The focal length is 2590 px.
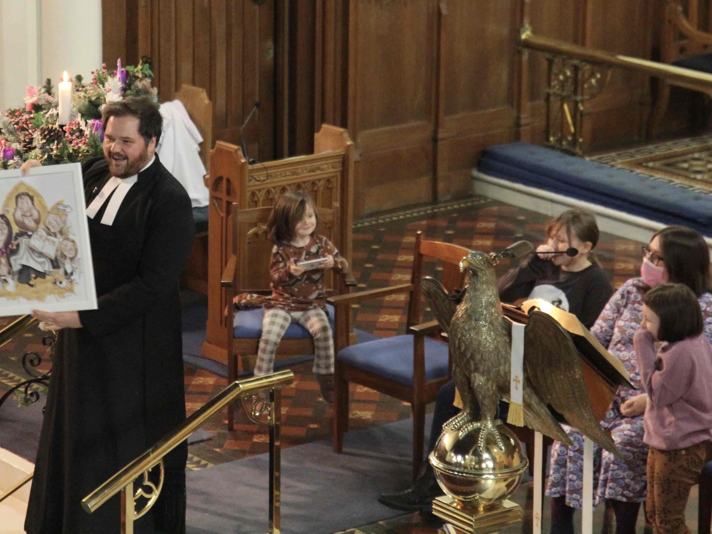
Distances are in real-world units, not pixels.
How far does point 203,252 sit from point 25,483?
5468 millimetres

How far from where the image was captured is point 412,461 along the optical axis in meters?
10.7

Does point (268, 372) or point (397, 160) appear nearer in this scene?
point (268, 372)

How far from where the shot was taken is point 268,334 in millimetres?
11450

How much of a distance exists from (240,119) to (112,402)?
33.8 feet

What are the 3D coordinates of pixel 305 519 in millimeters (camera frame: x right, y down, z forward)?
(-188, 951, 9749)

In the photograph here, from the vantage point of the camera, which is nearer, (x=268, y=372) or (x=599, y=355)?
(x=599, y=355)

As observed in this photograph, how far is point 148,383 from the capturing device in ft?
26.5

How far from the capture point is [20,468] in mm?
10291

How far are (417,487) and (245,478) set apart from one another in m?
0.82

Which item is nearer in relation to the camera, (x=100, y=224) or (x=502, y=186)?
(x=100, y=224)

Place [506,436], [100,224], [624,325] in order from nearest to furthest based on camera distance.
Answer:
1. [506,436]
2. [100,224]
3. [624,325]

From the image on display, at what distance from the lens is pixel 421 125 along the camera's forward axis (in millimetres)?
19225

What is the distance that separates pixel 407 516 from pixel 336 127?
4.45 metres

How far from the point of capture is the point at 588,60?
19.6 meters

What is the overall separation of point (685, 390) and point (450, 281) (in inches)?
99.1

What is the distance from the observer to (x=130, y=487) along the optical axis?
7.19 meters

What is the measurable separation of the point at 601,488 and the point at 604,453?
130mm

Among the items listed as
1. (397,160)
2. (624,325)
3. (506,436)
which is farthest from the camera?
(397,160)

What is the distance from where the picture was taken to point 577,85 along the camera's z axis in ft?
66.5

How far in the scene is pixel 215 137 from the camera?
1790 cm

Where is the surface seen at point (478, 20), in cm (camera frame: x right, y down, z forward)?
(92, -185, 1943)

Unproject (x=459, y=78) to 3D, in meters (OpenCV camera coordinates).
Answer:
(0.78, -1.42, 19.51)
